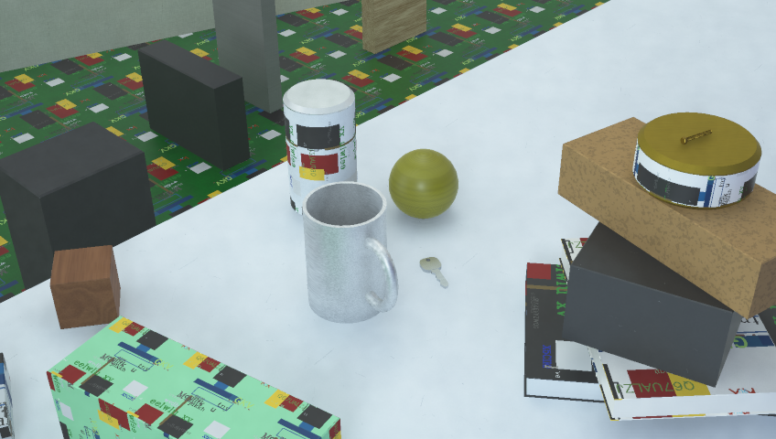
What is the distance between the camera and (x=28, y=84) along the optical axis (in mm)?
3303

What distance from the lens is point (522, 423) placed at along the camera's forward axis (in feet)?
2.48

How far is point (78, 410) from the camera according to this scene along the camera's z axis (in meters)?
0.71

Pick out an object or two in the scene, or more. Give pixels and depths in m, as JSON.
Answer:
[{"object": "key", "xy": [434, 269], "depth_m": 0.907}, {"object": "ball", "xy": [423, 183], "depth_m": 0.934}]

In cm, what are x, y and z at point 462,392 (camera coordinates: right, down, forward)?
(5.7, 13.3, 78.2)

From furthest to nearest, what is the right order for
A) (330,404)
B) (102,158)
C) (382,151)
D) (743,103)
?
(102,158)
(743,103)
(382,151)
(330,404)

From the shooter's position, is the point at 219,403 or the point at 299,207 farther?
the point at 299,207

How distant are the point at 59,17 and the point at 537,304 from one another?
9.557 feet

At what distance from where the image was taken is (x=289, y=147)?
0.94 meters

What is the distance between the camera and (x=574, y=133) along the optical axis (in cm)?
111.4

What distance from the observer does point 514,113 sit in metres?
1.15

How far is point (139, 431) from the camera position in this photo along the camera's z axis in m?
0.67

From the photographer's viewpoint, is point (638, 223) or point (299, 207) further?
point (299, 207)

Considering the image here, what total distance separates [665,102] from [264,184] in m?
0.48

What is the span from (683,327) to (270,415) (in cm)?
29.2

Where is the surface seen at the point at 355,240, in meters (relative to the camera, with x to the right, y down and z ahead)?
(-0.026, 0.016, 0.804)

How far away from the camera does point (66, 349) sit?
82.6 cm

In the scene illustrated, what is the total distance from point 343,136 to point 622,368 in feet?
1.11
